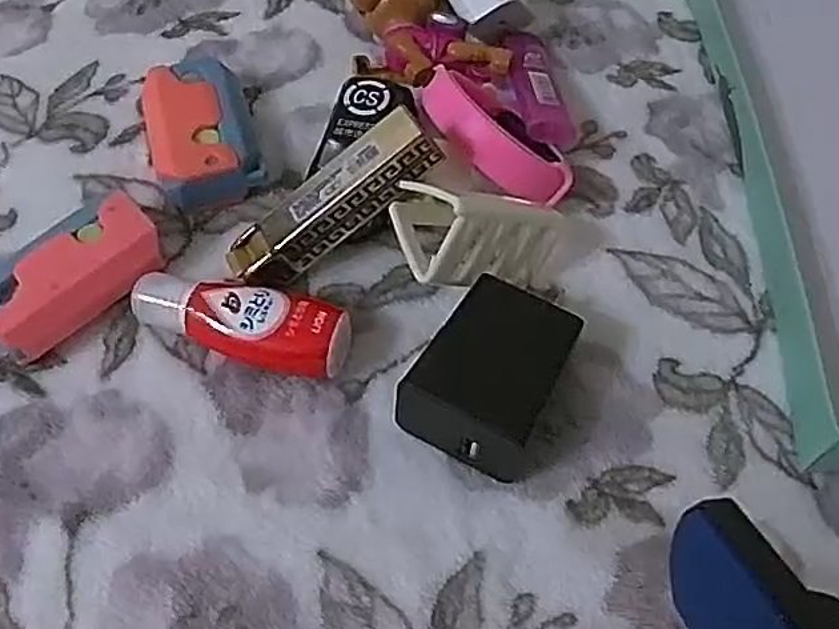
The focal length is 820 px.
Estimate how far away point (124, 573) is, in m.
0.238
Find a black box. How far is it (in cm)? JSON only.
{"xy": [474, 392], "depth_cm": 23.4}
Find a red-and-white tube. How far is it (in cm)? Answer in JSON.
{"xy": [260, 325], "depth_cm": 26.5}
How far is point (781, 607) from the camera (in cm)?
8.0
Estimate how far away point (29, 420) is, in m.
0.271
